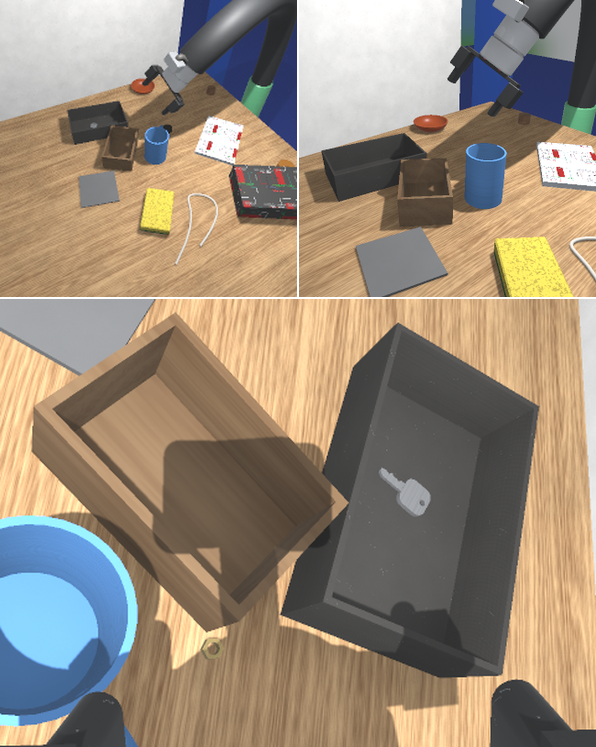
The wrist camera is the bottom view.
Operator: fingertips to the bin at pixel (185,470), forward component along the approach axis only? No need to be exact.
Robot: 18cm
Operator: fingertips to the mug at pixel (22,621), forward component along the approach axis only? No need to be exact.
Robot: 12cm
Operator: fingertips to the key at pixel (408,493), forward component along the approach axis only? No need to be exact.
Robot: 24cm
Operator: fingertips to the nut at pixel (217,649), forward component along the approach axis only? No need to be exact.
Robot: 15cm
